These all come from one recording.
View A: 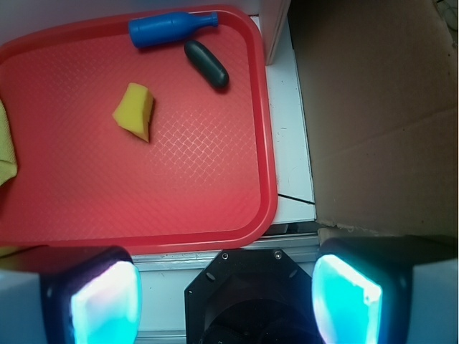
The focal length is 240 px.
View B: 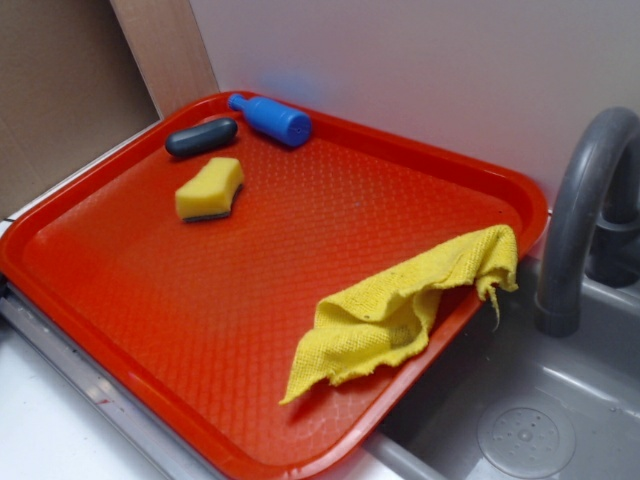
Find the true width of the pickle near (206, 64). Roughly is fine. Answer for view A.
About 28 millimeters
